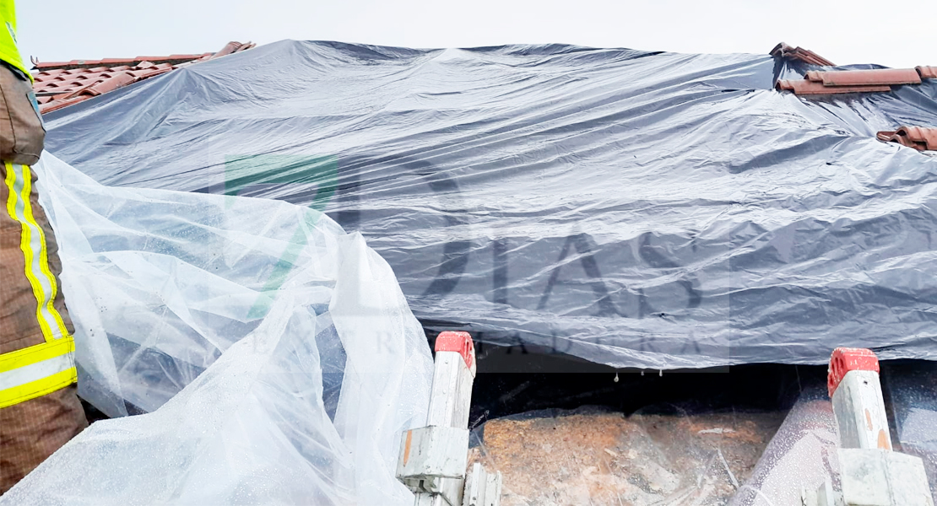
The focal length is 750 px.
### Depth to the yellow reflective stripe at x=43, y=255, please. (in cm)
~174.3 cm

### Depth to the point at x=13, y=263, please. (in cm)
~167.1 cm

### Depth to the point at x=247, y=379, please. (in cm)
~161.6 cm

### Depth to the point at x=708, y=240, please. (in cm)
~228.5 cm

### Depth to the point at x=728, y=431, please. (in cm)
~209.7 cm

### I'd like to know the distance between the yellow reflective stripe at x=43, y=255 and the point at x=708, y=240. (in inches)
~71.0 in

